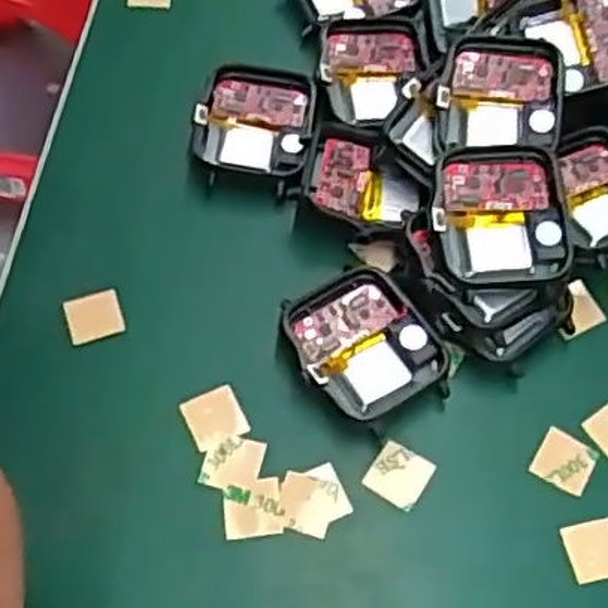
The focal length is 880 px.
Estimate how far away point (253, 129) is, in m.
0.28
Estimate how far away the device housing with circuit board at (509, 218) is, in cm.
25.1
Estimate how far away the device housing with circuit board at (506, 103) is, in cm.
27.4
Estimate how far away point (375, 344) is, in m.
0.25
